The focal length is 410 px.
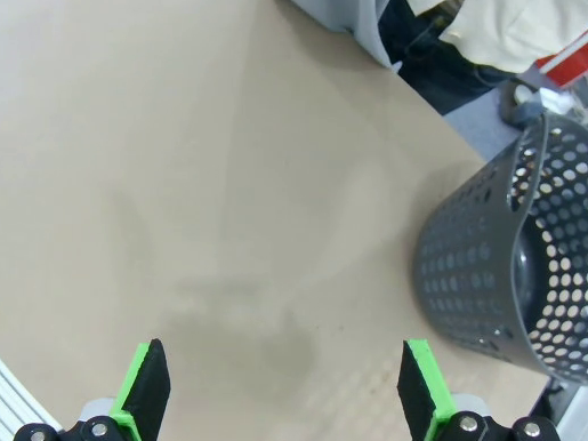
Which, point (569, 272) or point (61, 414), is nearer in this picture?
point (61, 414)

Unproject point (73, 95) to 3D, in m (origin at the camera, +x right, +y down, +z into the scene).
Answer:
(-0.264, -0.153, 0.435)

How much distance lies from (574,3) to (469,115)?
54.73 inches

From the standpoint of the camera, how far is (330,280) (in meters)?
0.456

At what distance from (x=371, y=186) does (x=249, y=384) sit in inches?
10.48

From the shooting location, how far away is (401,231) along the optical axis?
19.14 inches

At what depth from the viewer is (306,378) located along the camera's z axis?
429mm

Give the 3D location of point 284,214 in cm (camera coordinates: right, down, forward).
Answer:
(-1.0, -0.7, 46.0)

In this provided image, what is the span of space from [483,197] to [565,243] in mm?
230

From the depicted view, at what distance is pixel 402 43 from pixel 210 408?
21.18 inches

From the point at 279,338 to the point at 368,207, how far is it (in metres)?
0.183

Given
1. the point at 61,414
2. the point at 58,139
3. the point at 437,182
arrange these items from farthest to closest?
the point at 437,182 > the point at 58,139 > the point at 61,414

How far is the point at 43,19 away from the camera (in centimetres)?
44.5

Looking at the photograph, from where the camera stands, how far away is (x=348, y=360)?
442 mm

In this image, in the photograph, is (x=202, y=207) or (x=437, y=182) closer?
(x=202, y=207)

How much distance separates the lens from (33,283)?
1.264 feet

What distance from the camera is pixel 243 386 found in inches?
16.25

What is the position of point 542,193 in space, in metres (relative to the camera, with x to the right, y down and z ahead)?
(0.311, -0.036, 0.454)

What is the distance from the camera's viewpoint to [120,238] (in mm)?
416

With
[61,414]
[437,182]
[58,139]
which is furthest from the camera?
[437,182]

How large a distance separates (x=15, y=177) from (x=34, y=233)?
74 mm

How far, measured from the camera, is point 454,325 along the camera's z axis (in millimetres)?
399
